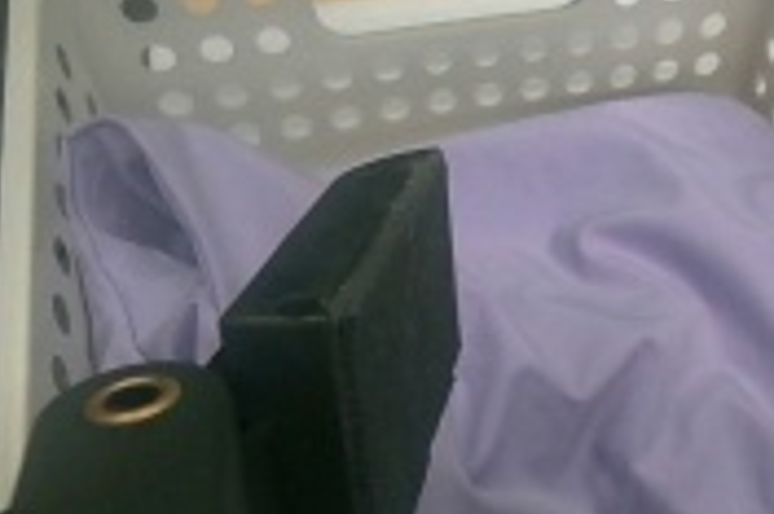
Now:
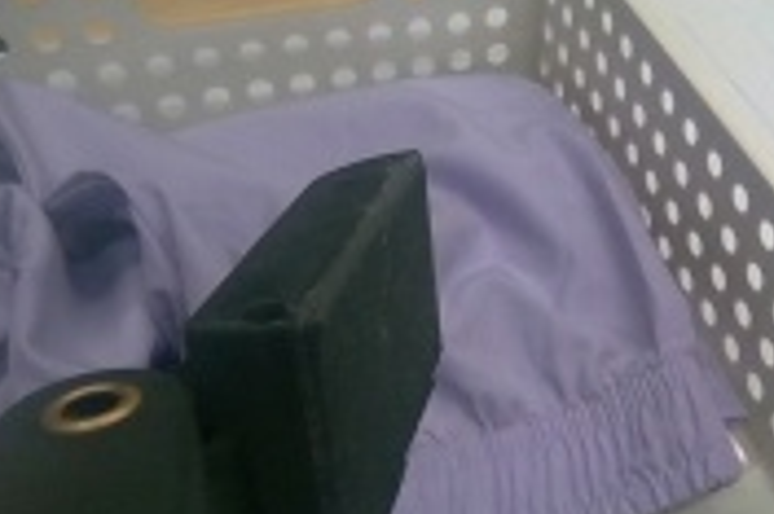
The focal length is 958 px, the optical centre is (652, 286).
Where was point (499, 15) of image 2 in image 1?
[716, 23]
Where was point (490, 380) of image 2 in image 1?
out of view
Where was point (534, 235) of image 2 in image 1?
[766, 335]
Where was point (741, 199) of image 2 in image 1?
out of view
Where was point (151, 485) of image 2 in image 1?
on the gripper
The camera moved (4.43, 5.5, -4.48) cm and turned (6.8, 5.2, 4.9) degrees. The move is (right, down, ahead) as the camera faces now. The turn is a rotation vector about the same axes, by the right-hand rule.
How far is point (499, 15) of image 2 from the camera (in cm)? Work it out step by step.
Match in image 1: (716, 23)
Lens distortion: small
Corrected for the turn = (716, 23) rotated by (-6.8, -5.2, -4.9) degrees = (611, 141)
Parallax in y = 141 - 15 = 126 px
Pixels from centre = 141 - 286 = -145 px
Depth = (focal length * move down - pixels from centre * move ahead) / parallax = (958 * 5.5 - (-145) * (-4.48)) / 126 = (5269 - 649.6) / 126 = 4619.4 / 126 = 36.7 cm
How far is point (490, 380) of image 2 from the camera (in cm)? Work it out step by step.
Match in image 1: out of view, so can't triangulate
Depth ≈ 24.9 cm
